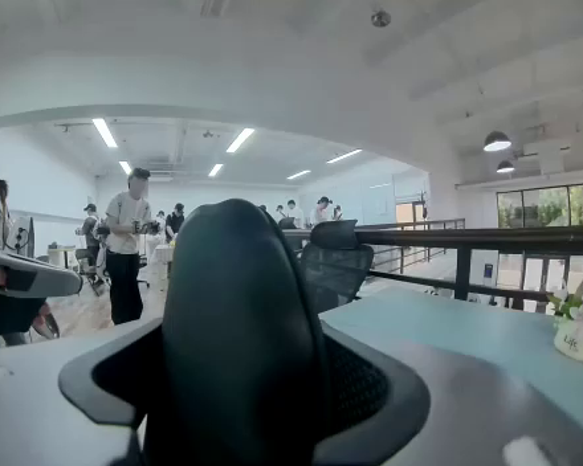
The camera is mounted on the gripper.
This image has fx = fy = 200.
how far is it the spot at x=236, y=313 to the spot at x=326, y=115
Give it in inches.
107.5 inches
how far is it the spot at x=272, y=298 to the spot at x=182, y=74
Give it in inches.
78.4 inches
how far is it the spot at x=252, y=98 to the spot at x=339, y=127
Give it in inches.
51.4 inches
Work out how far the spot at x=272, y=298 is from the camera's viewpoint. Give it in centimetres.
8.2 centimetres
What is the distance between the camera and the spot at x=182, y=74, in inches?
48.6 inches
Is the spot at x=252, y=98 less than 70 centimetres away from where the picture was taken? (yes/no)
no
